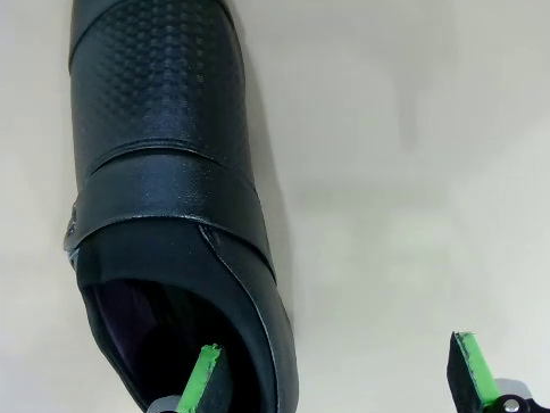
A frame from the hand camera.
Q: what is distance of the glossy shoe at 159,106 to the camera
A: The camera is separated from the glossy shoe at 159,106 by 13.5 cm.
Q: Distance of pixel 197,232 from the lens?
A: Pixel 197,232 lies at roughly 12.2 cm from the camera.
Q: Range to pixel 101,271?
A: The scene depth at pixel 101,271 is 11.6 cm.
Q: Of pixel 196,248 and pixel 331,181, which lies nearer to the camera?
A: Between pixel 196,248 and pixel 331,181, the one more in the foreground is pixel 196,248.
